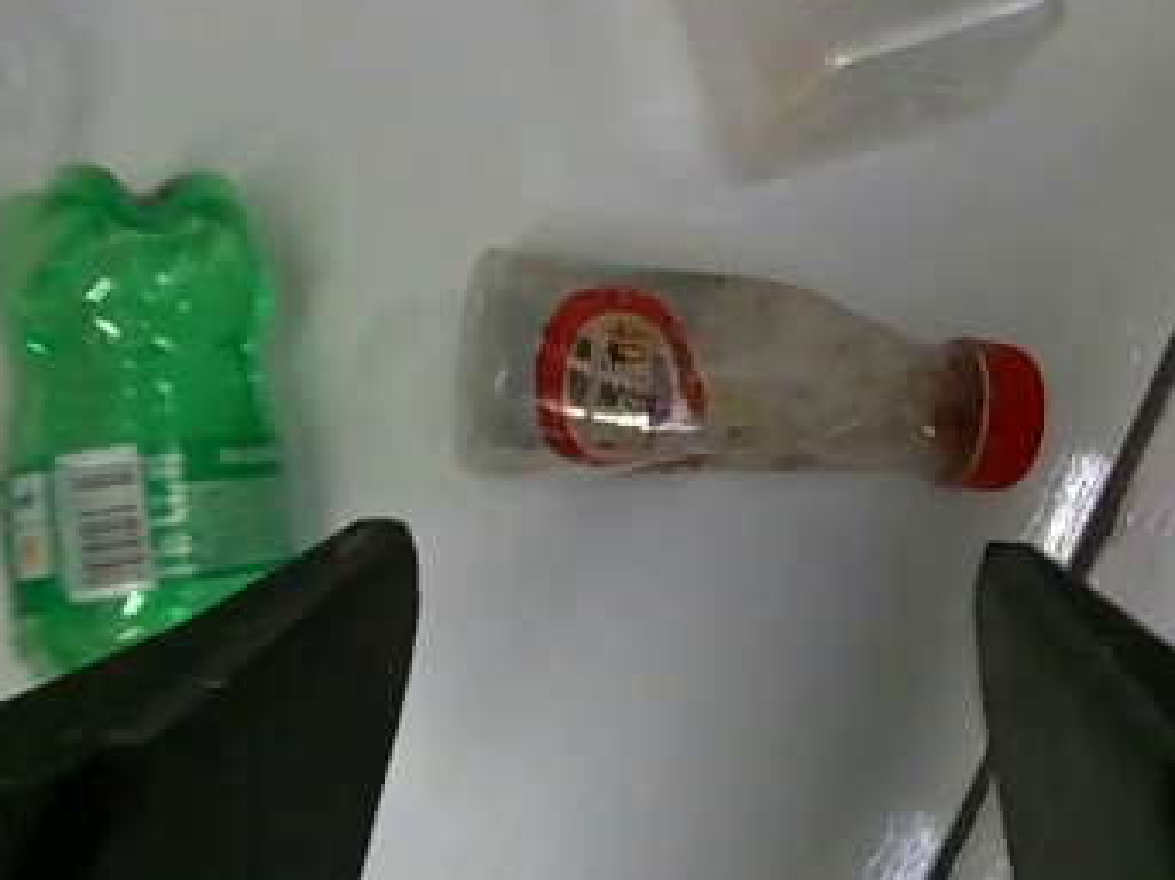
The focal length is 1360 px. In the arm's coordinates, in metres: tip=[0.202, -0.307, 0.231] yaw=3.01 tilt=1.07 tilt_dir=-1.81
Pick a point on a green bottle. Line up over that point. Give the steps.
Green bottle: pixel (142, 493)
Going straight down, the gripper lands at: (564, 617)
Gap right in the picture ≈ -0.094 m
Gap up in the picture ≈ 0.023 m
Picture right, in the arm's axes = (cos(yaw), sin(yaw)) = (cos(3.01), sin(3.01)) = (-0.991, 0.131)
Picture up, in the arm's axes = (-sin(yaw), cos(yaw)) = (-0.131, -0.991)
Move = gap right * picture right + gap up * picture up = -0.094 * (-0.991, 0.131) + 0.023 * (-0.131, -0.991) = (0.090, -0.035) m
New position = tip + move = (0.202, -0.307) + (0.090, -0.035) = (0.292, -0.342) m
Length of the move = sqrt(0.090^2 + (-0.035)^2) = 0.097 m
Lined up before moving (within 0.02 m)? 0.097 >= 0.02, so no
